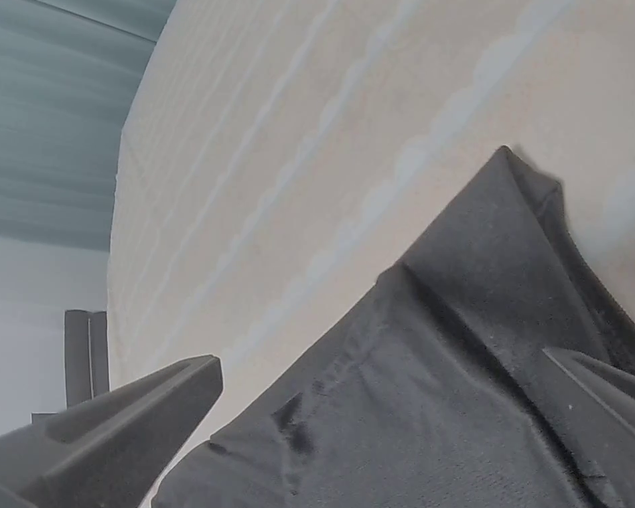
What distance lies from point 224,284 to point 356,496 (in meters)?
0.195

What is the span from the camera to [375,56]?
6.87 inches

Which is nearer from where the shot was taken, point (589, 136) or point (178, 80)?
point (589, 136)

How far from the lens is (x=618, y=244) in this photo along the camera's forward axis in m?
0.087

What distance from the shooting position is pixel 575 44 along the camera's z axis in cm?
9.1

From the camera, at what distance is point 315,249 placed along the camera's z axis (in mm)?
206

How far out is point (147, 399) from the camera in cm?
7.3

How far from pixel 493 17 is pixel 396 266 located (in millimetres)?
122

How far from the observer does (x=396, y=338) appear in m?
0.152

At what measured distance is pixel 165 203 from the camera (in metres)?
0.497

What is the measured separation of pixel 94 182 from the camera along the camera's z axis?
1.806 meters

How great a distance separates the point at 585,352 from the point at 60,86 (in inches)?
74.10

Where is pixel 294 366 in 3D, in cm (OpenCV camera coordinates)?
(-1.5, 6.8, 21.0)

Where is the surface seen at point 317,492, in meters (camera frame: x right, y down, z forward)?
(-0.004, 0.140, 0.189)

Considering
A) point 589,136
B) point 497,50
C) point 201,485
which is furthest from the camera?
point 201,485

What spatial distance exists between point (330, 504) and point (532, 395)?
0.450ft

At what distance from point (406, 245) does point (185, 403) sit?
4.30 inches

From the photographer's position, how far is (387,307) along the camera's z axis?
6.16 inches

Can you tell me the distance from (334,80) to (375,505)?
0.242m

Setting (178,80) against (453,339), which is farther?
(178,80)

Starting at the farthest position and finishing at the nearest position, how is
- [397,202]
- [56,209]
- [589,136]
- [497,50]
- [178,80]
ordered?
[56,209]
[178,80]
[397,202]
[497,50]
[589,136]

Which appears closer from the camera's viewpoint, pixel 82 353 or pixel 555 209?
pixel 555 209

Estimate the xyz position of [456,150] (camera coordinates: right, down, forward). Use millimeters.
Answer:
(59, -43, 134)
